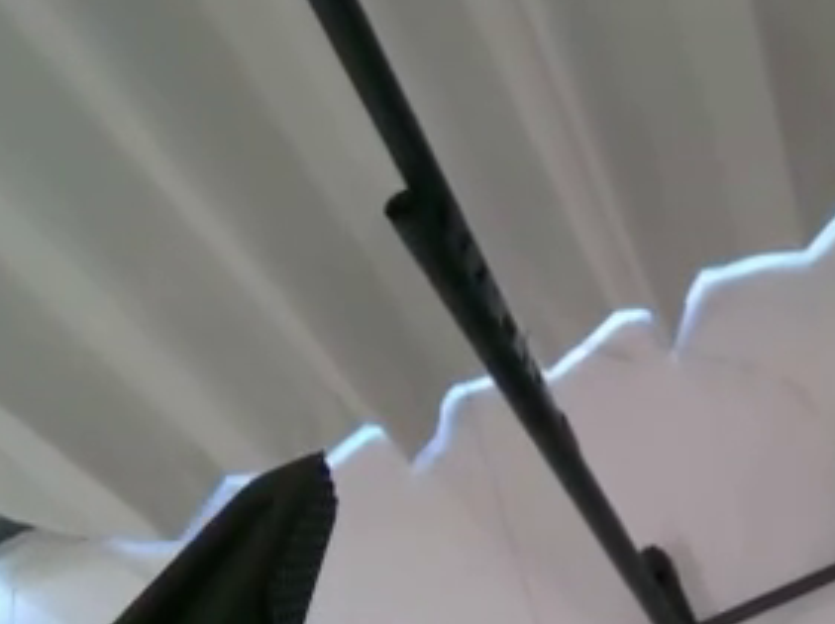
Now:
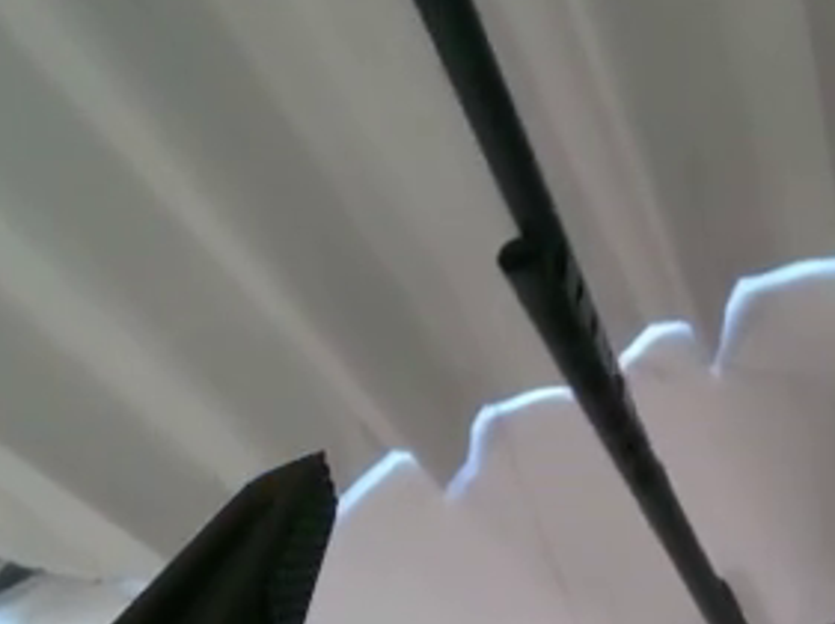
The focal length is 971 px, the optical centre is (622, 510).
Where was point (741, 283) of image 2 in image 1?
[702, 275]
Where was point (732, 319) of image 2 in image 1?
[693, 308]
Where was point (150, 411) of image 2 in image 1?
[133, 375]
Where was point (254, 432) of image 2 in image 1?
[231, 400]
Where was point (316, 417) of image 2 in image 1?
[291, 390]
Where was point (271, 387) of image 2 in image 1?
[248, 357]
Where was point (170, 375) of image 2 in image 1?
[152, 341]
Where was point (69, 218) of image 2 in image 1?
[57, 187]
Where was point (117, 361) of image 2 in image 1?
[102, 325]
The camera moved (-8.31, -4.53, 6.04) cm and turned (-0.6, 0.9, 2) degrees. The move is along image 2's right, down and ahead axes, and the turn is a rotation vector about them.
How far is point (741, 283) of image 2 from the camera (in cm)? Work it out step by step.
Match in image 1: (702, 275)
Lens distortion: small
With the camera's turn undone = (702, 275) rotated by (0.6, -0.9, -2) degrees = (678, 262)
Parallax in x = 678 - 741 = -63 px
Pixels from centre = 678 - 622 = 56 px
Depth = (focal length * move right - pixels from centre * move ahead) / parallax = (971 * (-8.31) - 56 * 6.04) / (-63) = (-8069.01 - 338.24) / (-63) = -8407.25 / (-63) = 133.4 cm
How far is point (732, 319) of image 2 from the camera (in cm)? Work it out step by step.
Match in image 1: (693, 308)
Lens distortion: small
With the camera's turn undone = (693, 308) rotated by (0.6, -0.9, -2) degrees = (671, 295)
Parallax in x = 671 - 732 = -61 px
Pixels from centre = 671 - 622 = 49 px
Depth = (focal length * move right - pixels from centre * move ahead) / parallax = (971 * (-8.31) - 49 * 6.04) / (-61) = (-8069.01 - 295.96) / (-61) = -8364.97 / (-61) = 137.1 cm
